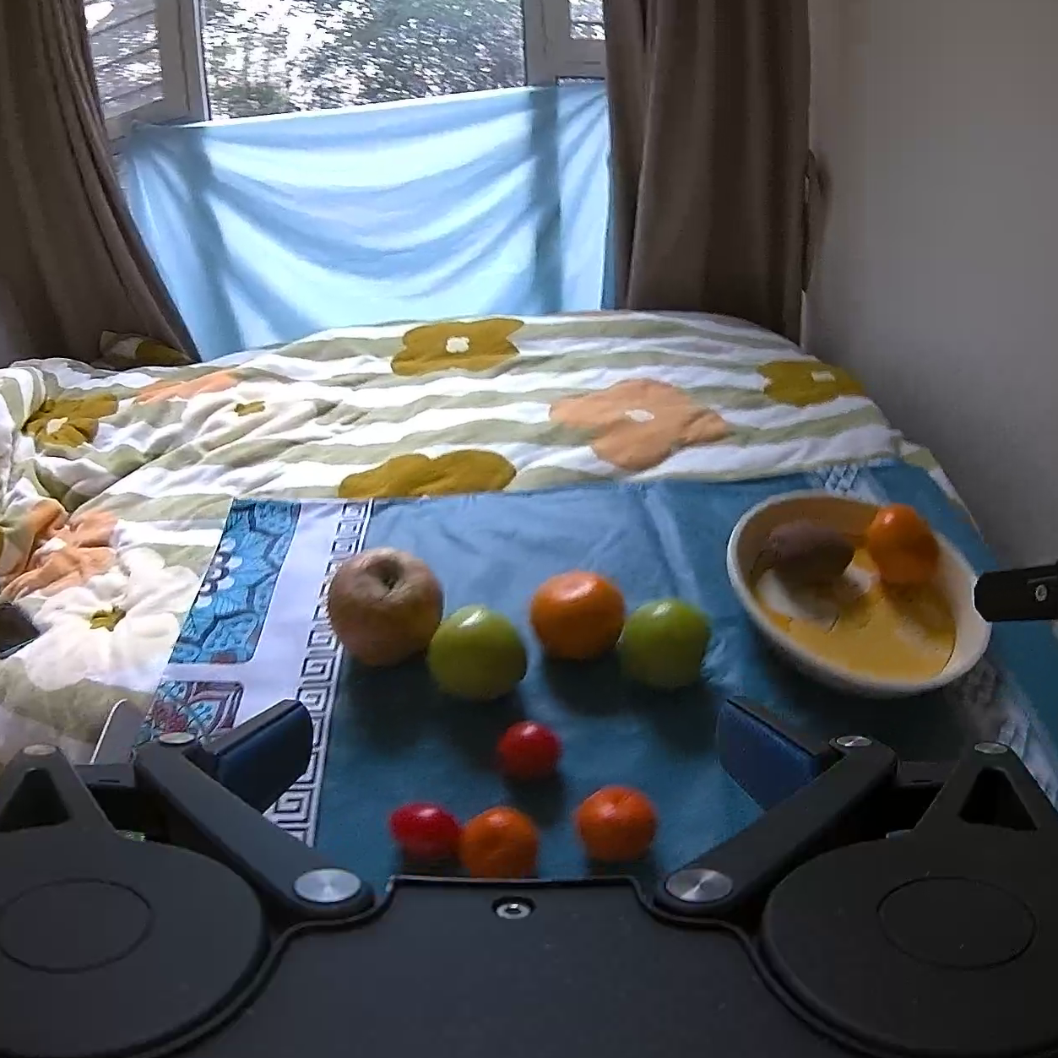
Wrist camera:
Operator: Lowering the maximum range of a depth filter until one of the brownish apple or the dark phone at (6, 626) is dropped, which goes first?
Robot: the dark phone
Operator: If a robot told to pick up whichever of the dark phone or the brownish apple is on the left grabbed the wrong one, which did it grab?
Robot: the brownish apple
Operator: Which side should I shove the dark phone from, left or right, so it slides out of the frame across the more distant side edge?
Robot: left
